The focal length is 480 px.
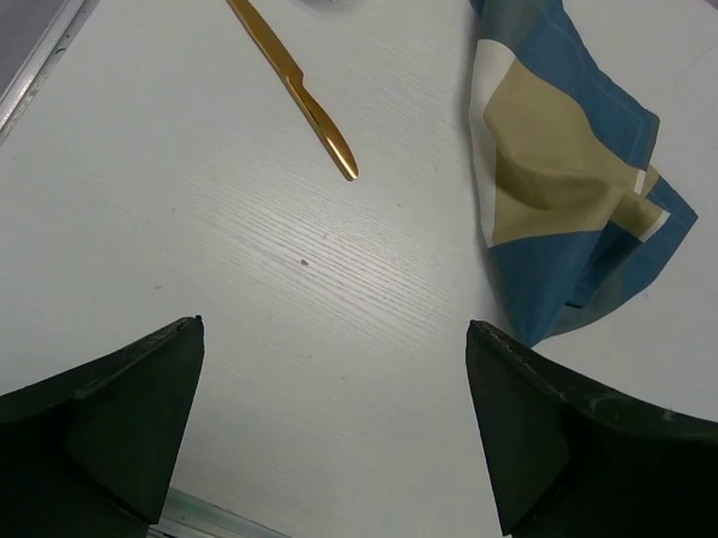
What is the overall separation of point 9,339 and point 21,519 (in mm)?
355

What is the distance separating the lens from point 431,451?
42.0 cm

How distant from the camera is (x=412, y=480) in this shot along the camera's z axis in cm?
41.3

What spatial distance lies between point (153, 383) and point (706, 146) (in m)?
0.627

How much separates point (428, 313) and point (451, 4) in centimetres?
30.7

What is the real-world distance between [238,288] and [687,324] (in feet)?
1.500

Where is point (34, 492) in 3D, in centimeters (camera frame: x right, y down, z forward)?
(-5.0, 3.4, 7.1)

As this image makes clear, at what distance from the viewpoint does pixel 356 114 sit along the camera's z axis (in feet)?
1.433

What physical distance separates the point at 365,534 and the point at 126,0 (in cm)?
49.6

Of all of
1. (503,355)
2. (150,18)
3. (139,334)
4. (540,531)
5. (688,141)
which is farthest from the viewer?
(688,141)

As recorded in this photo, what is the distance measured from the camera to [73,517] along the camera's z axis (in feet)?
0.264

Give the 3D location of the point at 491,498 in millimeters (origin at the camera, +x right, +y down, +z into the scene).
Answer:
(120, 209, 429)

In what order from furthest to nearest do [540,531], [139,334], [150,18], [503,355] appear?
1. [150,18]
2. [139,334]
3. [503,355]
4. [540,531]

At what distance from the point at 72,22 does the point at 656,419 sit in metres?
0.479

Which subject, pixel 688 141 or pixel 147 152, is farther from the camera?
pixel 688 141

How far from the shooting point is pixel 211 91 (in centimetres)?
40.8

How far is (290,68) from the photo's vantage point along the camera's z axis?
1.396ft

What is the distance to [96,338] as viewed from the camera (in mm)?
365

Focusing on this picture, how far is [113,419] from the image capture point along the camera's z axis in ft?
0.309

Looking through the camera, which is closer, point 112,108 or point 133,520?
point 133,520

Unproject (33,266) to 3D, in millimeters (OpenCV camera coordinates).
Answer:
(-252, -2, 360)

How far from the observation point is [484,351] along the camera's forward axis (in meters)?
0.128

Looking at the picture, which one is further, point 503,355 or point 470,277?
point 470,277
